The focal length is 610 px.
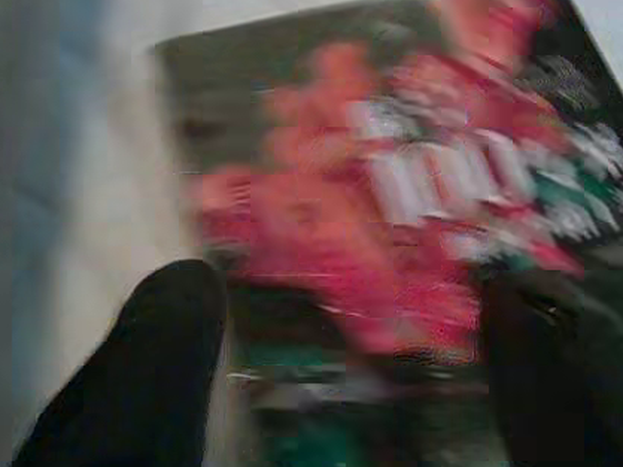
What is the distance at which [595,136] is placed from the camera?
0.184 metres

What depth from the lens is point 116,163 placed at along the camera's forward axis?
7.57 inches

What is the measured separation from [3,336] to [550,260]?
0.494 feet

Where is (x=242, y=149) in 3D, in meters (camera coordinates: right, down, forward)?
(-0.021, -0.025, 0.180)

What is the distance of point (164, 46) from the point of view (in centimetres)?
21.2

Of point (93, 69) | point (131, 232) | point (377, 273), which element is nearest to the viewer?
point (377, 273)

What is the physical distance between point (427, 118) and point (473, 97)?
1.7 cm

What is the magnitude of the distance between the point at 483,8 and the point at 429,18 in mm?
20

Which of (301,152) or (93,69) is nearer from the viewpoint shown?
(301,152)

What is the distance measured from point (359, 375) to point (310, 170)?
2.42 inches

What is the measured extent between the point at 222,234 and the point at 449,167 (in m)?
0.067

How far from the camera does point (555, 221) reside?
167 millimetres

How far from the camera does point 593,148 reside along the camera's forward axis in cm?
18.2

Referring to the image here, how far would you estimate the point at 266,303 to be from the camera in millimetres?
152

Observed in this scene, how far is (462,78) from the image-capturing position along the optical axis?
18.9 centimetres

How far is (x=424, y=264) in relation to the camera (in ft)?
0.511

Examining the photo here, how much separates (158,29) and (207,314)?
168 mm

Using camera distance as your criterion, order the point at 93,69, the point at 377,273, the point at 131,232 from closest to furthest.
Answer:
the point at 377,273 < the point at 131,232 < the point at 93,69

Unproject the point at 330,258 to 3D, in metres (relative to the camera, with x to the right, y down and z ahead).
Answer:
(0.005, 0.007, 0.157)

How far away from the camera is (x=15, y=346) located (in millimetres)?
164

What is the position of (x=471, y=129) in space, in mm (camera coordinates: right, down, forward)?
(48, -31, 180)

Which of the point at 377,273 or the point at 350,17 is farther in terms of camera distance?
the point at 350,17

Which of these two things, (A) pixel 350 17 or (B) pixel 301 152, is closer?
(B) pixel 301 152
